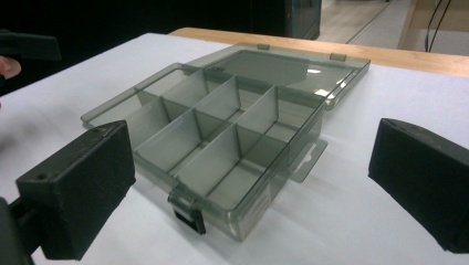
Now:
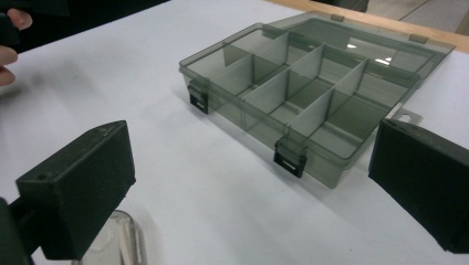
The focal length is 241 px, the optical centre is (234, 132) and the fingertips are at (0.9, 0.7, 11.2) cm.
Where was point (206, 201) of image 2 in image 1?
out of view
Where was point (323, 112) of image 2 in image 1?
[234, 149]
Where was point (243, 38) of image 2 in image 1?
[159, 81]
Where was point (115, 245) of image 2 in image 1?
out of view
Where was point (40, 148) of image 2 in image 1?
out of view
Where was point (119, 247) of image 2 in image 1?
out of view
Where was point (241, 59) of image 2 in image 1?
[147, 104]
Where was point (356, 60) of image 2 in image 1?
[267, 88]
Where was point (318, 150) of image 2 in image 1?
[204, 203]
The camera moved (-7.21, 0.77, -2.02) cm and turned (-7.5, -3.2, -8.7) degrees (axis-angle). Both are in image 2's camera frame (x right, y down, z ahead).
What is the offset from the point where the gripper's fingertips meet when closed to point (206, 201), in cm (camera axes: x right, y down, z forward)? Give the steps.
In image 1: out of view, so can't triangulate
Depth by eye ≈ 18.9 cm
Right of the camera = (x - centre x) * depth / focal length = (206 - 234) * 18.9 / 241 = -2.2 cm
Down from the camera = (y - centre y) * depth / focal length = (201 - 132) * 18.9 / 241 = 5.4 cm
From the fingertips = (right, down, depth) - fingertips = (-2.2, 5.4, 18.9) - (0.9, 0.7, 11.2) = (-3.1, 4.7, 7.7) cm
Between the fingers? no
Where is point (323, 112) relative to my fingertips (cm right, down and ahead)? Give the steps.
In image 1: (234, 149)
Lens distortion: small
Without the rotation = (234, 149) rotated by (7.5, 3.2, 8.7) degrees = (247, 118)
Disparity in x = 247 - 323 = -76 px
Pixels from centre = 247 - 234 = 13 px
Depth = (focal length * move right - pixels from centre * move ahead) / disparity = (241 * (-7.21) - 13 * (-2.02)) / (-76) = (-1737.61 - (-26.26)) / (-76) = -1711.35 / (-76) = 22.5 cm
Right of the camera = (x - centre x) * depth / focal length = (323 - 234) * 22.5 / 241 = 8.3 cm
Down from the camera = (y - centre y) * depth / focal length = (112 - 132) * 22.5 / 241 = -1.9 cm
From the fingertips = (right, down, depth) - fingertips = (8.3, -1.9, 22.5) - (0.9, 0.7, 11.2) = (7.4, -2.6, 11.3) cm
Between the fingers? no
